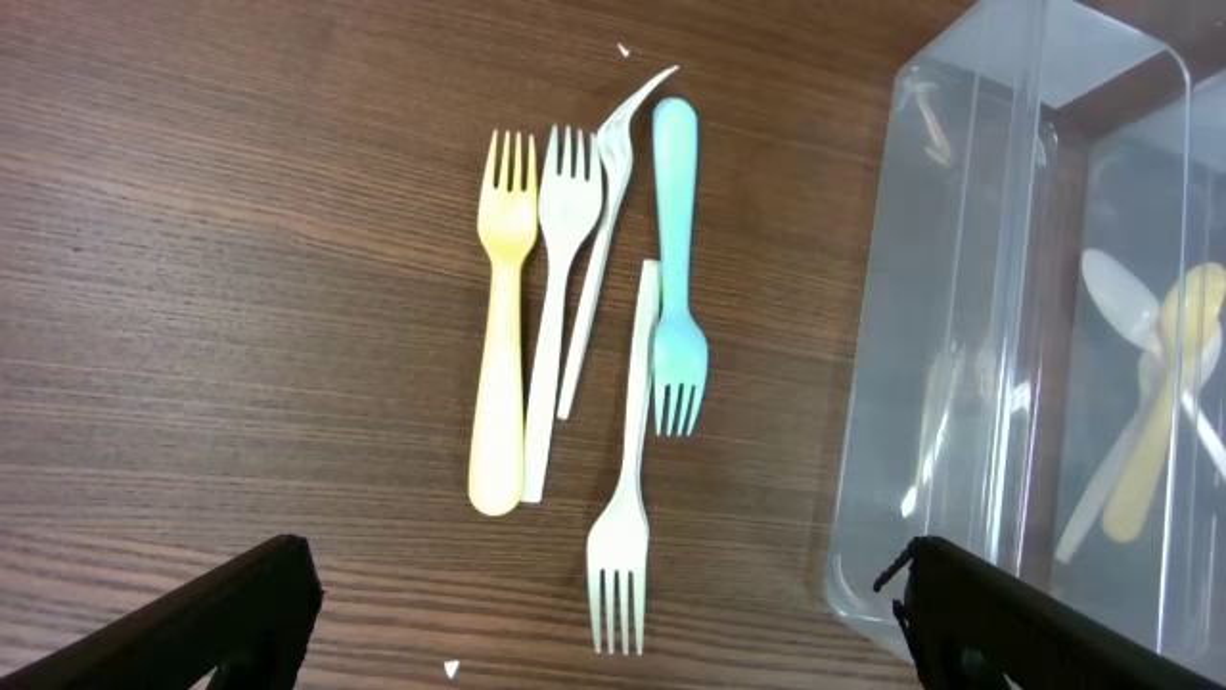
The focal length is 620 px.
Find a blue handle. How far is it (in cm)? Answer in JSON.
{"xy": [675, 123], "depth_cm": 29.2}
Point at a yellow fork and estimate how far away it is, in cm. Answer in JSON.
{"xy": [508, 192], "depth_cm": 27.0}
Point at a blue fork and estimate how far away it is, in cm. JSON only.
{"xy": [679, 353], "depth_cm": 27.4}
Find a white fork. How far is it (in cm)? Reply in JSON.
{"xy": [619, 529], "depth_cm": 26.3}
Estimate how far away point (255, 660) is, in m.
0.082
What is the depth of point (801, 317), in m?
0.305
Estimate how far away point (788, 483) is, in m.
0.292
